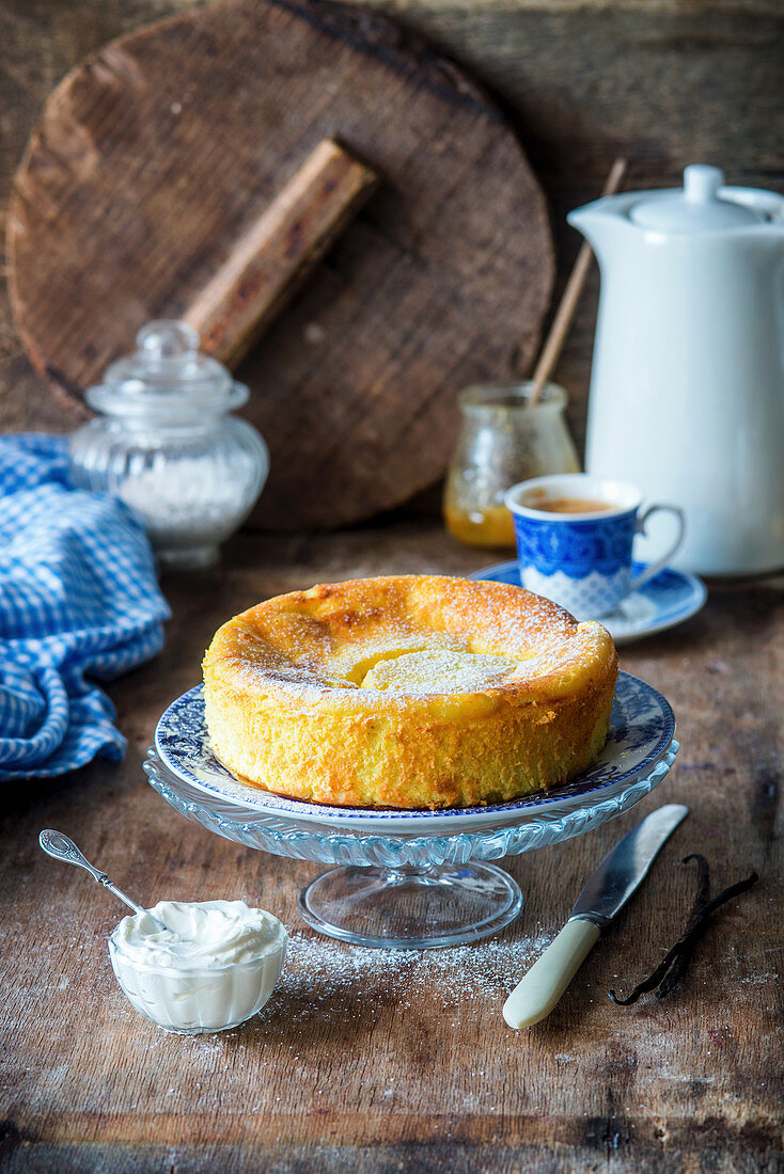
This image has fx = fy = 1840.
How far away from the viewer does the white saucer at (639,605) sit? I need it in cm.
Around 111.2 centimetres.
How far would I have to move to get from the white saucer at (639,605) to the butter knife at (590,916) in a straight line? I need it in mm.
Around 375 millimetres.
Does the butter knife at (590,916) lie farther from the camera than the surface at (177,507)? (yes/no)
No.
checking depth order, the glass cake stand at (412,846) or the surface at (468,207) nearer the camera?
The glass cake stand at (412,846).
